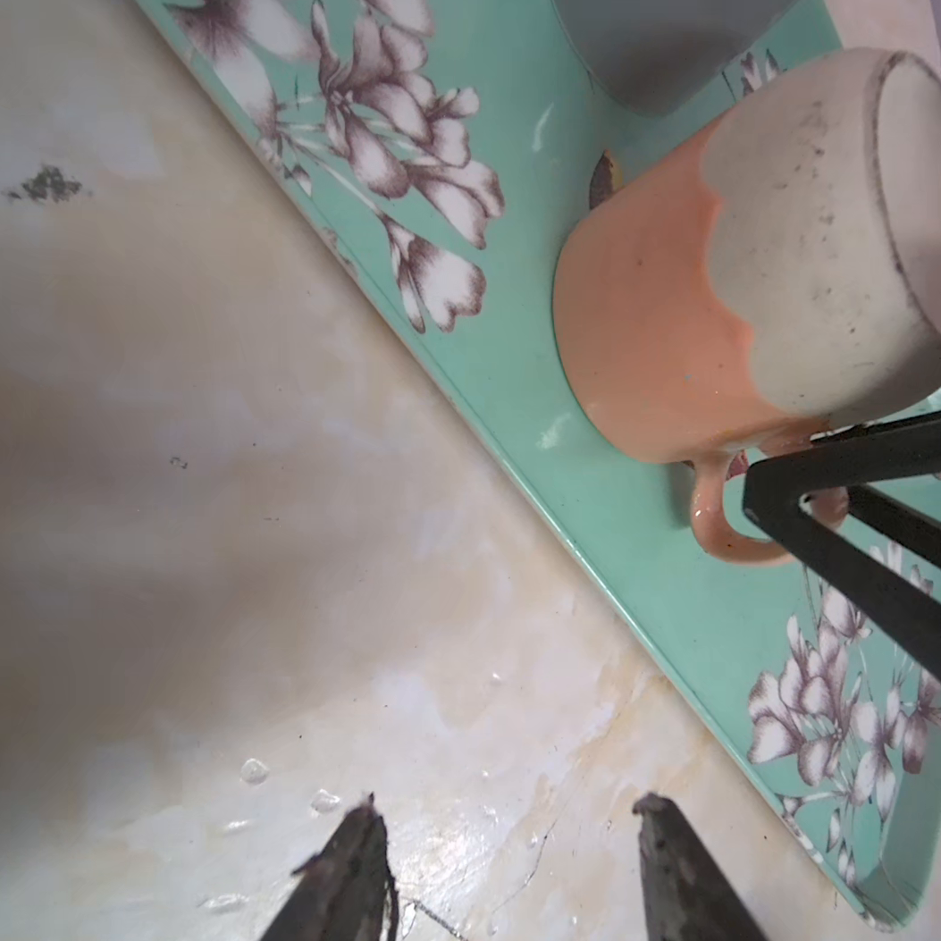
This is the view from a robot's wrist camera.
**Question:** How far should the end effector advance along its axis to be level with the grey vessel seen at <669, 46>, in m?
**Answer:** 0.19 m.

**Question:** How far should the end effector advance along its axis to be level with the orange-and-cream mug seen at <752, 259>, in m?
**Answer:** 0.09 m.

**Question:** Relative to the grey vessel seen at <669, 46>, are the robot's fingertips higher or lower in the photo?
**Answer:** Lower.

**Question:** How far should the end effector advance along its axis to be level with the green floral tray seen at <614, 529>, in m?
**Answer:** 0.12 m.

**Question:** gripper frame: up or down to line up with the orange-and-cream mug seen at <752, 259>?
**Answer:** Up.

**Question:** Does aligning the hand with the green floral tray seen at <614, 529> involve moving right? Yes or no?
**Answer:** Yes.

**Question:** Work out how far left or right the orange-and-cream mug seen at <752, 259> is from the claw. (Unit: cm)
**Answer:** Right 6 cm.

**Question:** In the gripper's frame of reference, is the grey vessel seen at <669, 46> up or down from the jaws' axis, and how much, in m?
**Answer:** Up 0.13 m.

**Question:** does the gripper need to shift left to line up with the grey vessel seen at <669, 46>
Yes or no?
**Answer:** No.

